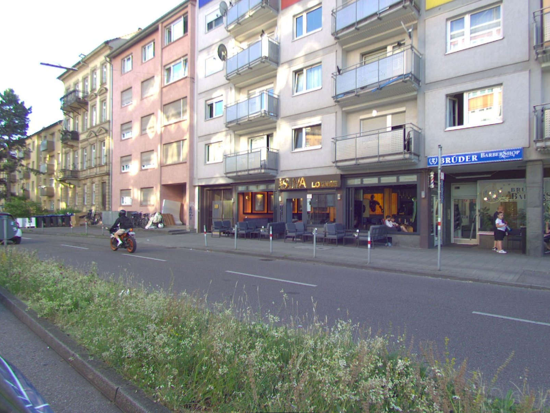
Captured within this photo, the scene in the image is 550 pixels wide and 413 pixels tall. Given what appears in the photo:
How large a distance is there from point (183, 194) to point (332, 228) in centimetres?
1570

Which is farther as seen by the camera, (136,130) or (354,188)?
(136,130)

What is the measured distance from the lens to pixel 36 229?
1227 inches

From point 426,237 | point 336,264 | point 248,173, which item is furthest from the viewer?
point 248,173

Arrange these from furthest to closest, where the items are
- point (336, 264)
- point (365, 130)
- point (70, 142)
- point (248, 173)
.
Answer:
1. point (70, 142)
2. point (248, 173)
3. point (365, 130)
4. point (336, 264)

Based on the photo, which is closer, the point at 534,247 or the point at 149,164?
the point at 534,247

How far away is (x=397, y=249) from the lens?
13.4 meters

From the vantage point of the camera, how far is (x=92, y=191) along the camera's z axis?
35.4m

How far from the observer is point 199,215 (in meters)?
23.2

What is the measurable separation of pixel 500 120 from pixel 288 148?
9344 mm

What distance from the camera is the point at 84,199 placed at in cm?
3751

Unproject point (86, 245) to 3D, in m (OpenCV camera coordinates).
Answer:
(-9.33, 1.88, 17.30)

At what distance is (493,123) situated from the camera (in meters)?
11.5

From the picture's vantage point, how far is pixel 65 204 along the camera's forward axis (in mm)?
40866

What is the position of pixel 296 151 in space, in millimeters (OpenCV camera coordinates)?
(1119, -2679, 17293)

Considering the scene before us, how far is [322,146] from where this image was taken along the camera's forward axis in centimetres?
1628

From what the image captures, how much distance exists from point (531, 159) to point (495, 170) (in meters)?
3.03

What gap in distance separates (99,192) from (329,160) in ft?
86.9

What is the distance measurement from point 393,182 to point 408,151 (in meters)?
1.54

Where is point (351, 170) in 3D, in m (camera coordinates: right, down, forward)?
(3.46, -1.57, 15.26)

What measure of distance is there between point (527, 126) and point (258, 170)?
11.4m

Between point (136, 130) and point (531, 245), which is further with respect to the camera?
point (136, 130)

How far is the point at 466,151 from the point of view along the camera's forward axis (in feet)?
39.7
